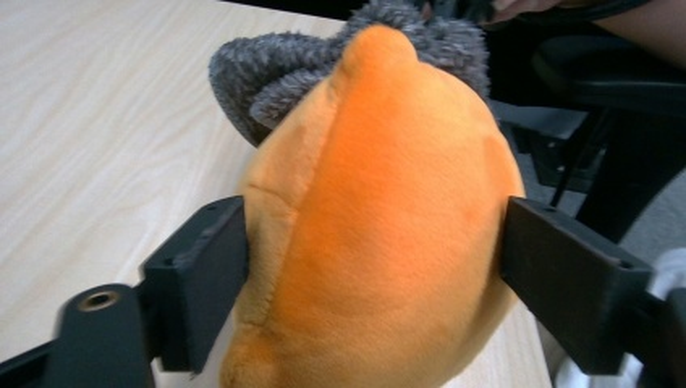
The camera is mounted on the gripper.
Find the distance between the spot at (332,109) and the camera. 86 mm.
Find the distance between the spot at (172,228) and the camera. 208 mm.
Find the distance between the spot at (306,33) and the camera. 402 mm.
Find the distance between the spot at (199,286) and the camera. 66 mm.
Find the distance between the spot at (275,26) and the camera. 405 mm.
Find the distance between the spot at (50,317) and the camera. 167 mm.
